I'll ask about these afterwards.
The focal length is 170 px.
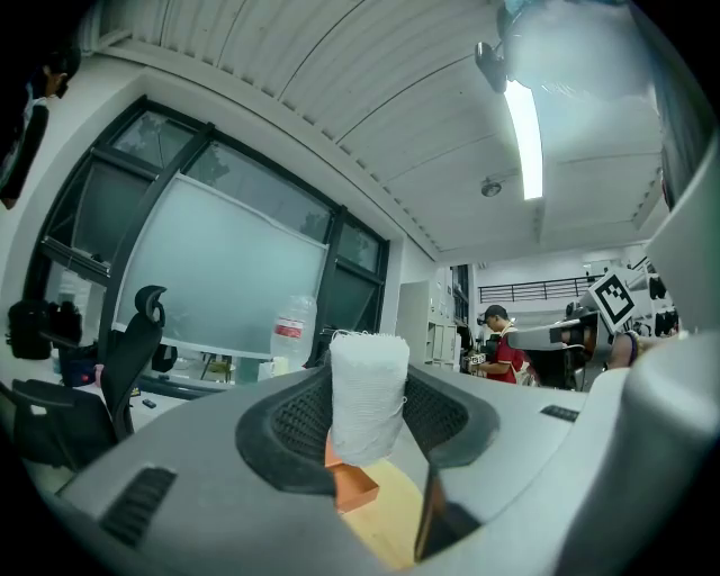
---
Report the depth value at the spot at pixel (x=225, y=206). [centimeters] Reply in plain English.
Its depth is about 109 centimeters.
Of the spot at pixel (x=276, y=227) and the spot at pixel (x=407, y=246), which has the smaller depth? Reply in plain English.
The spot at pixel (x=276, y=227), I think.
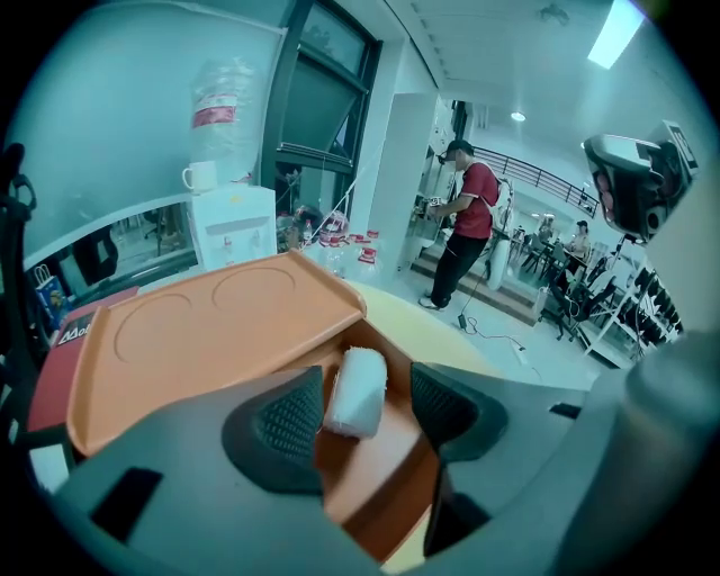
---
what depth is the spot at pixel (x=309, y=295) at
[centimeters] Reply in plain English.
About 15 centimeters from the camera.
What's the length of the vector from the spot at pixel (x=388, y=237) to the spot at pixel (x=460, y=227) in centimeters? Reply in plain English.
Roughly 67 centimeters.
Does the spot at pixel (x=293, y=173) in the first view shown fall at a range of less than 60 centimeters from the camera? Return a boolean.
false
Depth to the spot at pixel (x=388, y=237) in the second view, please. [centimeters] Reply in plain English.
160 centimeters.
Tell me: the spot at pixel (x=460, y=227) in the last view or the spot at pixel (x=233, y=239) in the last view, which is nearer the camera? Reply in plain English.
It's the spot at pixel (x=233, y=239) in the last view.
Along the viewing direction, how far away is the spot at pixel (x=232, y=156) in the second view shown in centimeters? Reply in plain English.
It's roughly 39 centimeters from the lens.
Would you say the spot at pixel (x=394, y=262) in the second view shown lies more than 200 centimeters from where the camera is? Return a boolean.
false
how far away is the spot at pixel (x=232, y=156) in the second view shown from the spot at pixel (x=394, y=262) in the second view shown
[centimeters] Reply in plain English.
Roughly 148 centimeters in a straight line.
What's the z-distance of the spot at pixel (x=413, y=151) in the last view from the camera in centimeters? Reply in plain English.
Maybe 118 centimeters.
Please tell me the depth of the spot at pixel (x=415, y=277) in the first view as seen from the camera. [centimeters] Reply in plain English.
Close to 253 centimeters.
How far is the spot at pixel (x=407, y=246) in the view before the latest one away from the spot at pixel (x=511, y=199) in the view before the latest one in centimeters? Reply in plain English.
Somewhere around 154 centimeters.
